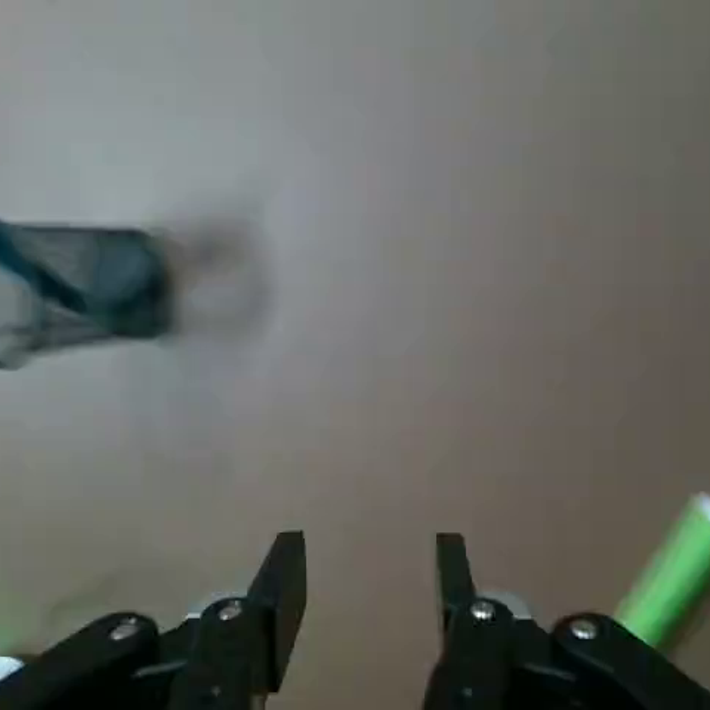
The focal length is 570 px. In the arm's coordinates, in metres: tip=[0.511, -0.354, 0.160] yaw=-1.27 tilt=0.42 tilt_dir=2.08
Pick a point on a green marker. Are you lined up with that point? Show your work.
Green marker: at (681, 568)
Going straight down, the gripper lands at: (511, 405)
Error right in the image ≈ 0.087 m
Error up in the image ≈ -0.079 m
Image right, in the arm's axes = (cos(yaw), sin(yaw)) = (cos(-1.27), sin(-1.27)) = (0.296, -0.955)
Image up, in the arm's axes = (-sin(yaw), cos(yaw)) = (0.955, 0.296)
Move = error right · image right + error up · image up = 0.087 · (0.296, -0.955) + (-0.079) · (0.955, 0.296) = (-0.050, -0.106) m
New position = tip + move = (0.511, -0.354) + (-0.050, -0.106) = (0.461, -0.460) m
Length of the move = √((-0.050)² + (-0.106)²) = 0.117 m
Lined up (within 0.02 m)? 0.117 ≥ 0.02, so no
